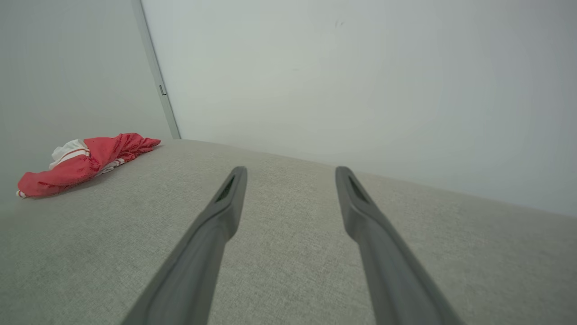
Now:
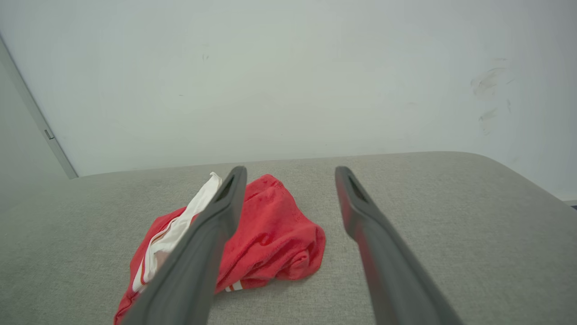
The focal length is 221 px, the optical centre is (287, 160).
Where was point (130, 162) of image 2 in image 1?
[226, 134]
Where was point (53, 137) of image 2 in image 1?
[165, 93]
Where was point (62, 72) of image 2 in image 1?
[184, 29]
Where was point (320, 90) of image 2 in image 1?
[502, 92]
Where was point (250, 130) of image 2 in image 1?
[370, 129]
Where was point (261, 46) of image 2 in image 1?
[425, 14]
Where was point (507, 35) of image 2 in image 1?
out of view
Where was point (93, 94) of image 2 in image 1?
[207, 56]
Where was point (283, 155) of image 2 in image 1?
[406, 172]
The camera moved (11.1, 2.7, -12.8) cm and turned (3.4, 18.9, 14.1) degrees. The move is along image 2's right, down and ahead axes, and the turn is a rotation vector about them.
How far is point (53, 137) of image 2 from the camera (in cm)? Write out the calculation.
Match in image 1: (165, 93)
Lens distortion: too large to triangulate
Depth ≈ 76.7 cm
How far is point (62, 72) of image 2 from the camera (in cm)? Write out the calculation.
Match in image 1: (184, 29)
Lens distortion: too large to triangulate
Depth ≈ 66.5 cm
